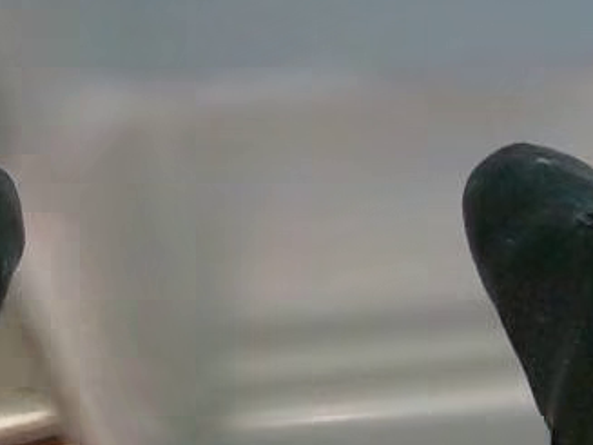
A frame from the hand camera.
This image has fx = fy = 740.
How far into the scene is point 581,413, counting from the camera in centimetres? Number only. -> 8.2
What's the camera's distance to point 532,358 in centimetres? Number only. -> 9.1
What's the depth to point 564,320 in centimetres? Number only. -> 8.2
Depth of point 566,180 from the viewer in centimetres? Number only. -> 9.3
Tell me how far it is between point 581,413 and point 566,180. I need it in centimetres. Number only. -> 2.7
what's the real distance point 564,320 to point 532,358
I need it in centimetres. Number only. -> 1.0
